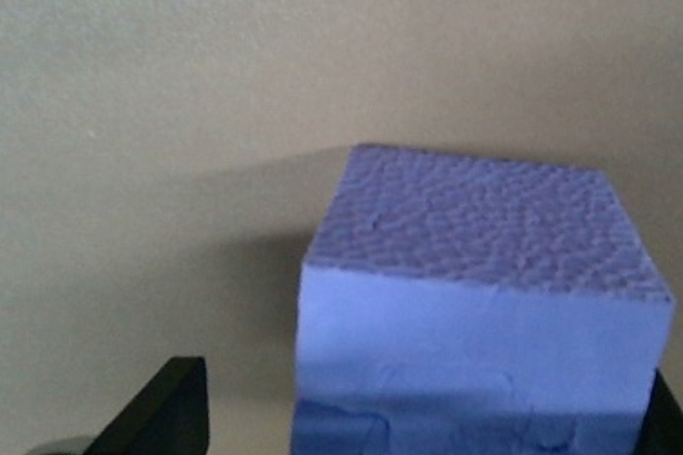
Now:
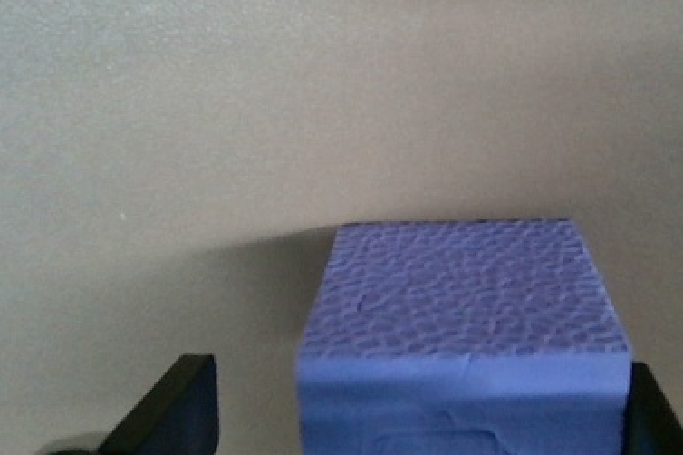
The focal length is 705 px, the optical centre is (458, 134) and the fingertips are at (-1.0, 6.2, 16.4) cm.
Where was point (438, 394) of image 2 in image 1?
[457, 325]
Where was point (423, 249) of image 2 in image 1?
[443, 178]
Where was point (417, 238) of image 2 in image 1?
[436, 167]
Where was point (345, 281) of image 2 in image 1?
[359, 198]
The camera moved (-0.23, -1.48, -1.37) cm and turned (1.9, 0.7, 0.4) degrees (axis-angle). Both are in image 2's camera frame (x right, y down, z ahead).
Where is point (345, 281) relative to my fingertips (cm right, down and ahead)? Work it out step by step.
In image 1: (359, 198)
Lens distortion: small
Without the rotation = (359, 198) rotated by (-1.9, -0.7, -0.4) degrees = (350, 223)
Disparity in y = 223 - 281 = -58 px
Pixels from centre = 223 - 134 = 89 px
Depth = (focal length × move down - pixels from centre × move ahead) / disparity = (705 × (-1.48) - 89 × (-1.37)) / (-58) = (-1043.4 - (-121.93)) / (-58) = -921.47 / (-58) = 15.9 cm
Right of the camera = (x - centre x) × depth / focal length = (345 - 458) × 15.9 / 705 = -2.5 cm
Down from the camera = (y - centre y) × depth / focal length = (281 - 134) × 15.9 / 705 = 3.3 cm
Offset = (right, down, depth) - fingertips = (-2.5, 3.3, 15.9) - (-1.0, 6.2, 16.4) = (-1.5, -2.9, -0.5) cm
Would closing now pinch that exact spot? no
